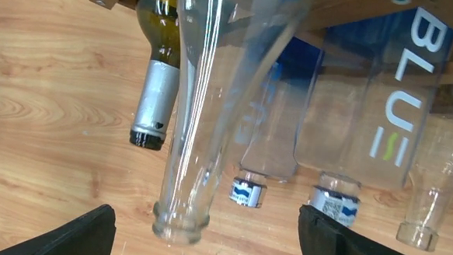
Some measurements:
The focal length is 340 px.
Someone meant to say 'the left one' of the wine bottle at pixel (155,101) and the lettered bottle at pixel (390,101), as the camera sees them, but said 'the right one' by mistake. Which did they intend, the lettered bottle at pixel (390,101) or the wine bottle at pixel (155,101)?
The wine bottle.
If a scanner moves across this frame left to right, which of the lettered bottle at pixel (390,101) or the wine bottle at pixel (155,101) gets scanned earlier?
The wine bottle.
